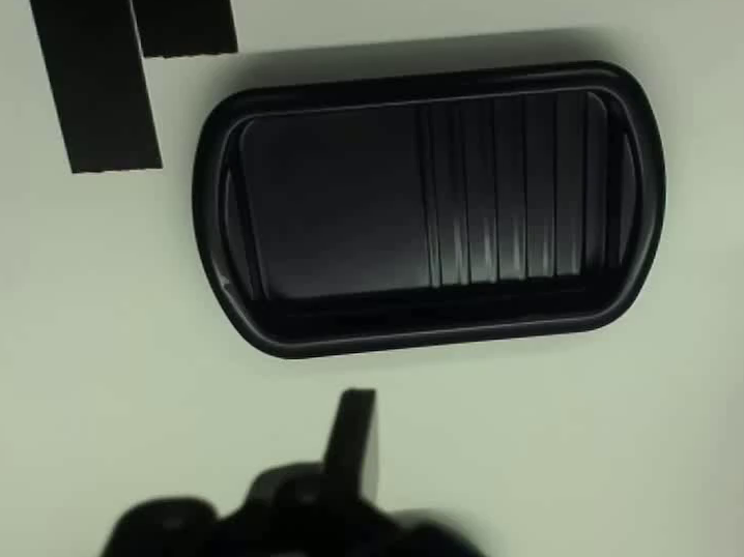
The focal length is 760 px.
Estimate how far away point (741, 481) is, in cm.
54.0
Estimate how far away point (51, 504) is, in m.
0.51
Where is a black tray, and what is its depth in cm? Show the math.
Pixel: (430, 206)
Endpoints: (196, 230), (663, 189)
Apparent span = √((663 − 196)² + (230 − 189)²) = 469 px
Physical span ≈ 25.8 cm
Depth = focal length × physical span ÷ apparent span = 760 × 25.8 ÷ 469 = 41.8 cm
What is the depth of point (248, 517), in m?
0.12
